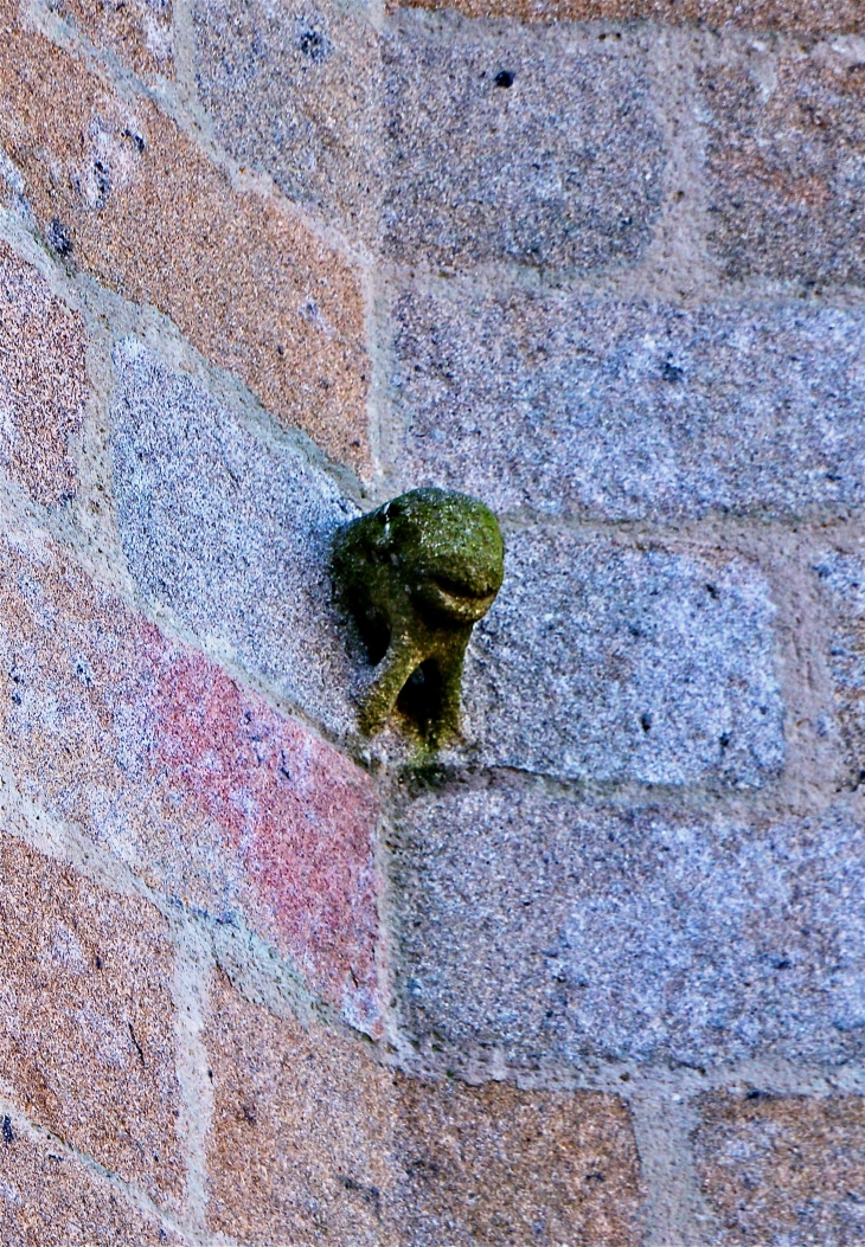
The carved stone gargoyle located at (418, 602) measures 0.16 meters across.
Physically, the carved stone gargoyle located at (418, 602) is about 0.26 meters in length.
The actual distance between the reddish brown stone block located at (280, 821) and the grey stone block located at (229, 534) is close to 0.30 meters.
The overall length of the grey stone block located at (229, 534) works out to 0.45 meters.
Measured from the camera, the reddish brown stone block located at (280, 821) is 2.53 meters away.
